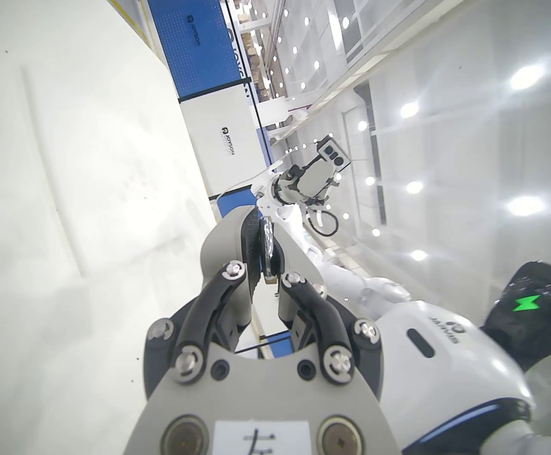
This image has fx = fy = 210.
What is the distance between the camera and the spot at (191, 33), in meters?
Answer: ~2.56m
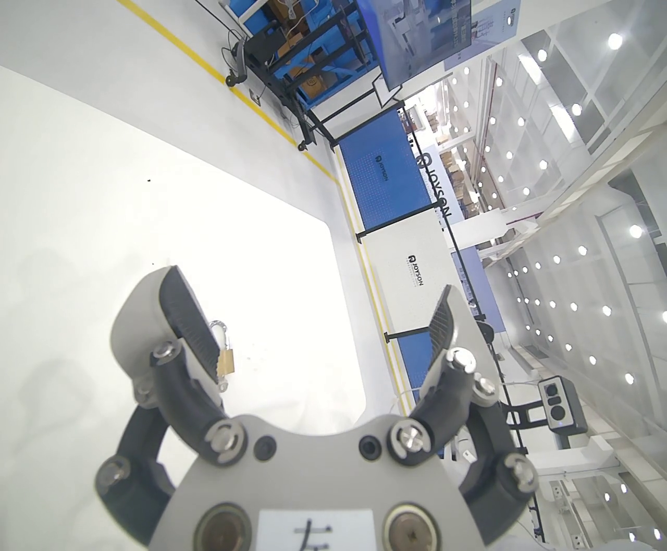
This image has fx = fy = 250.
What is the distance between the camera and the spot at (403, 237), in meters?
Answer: ~3.20m
